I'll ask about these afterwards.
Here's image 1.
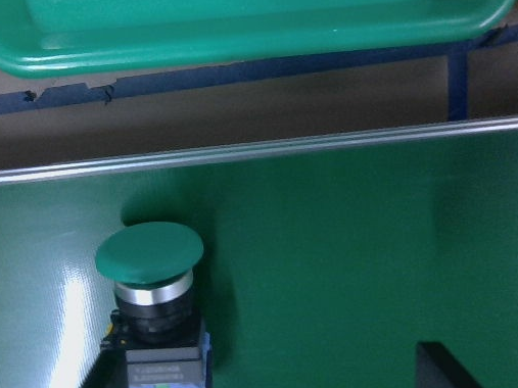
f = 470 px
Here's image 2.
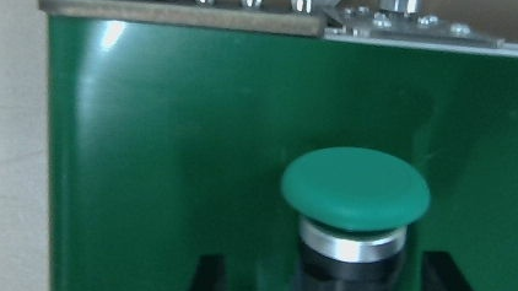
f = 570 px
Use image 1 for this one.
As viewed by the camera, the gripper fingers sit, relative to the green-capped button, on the right.
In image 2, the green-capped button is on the right.
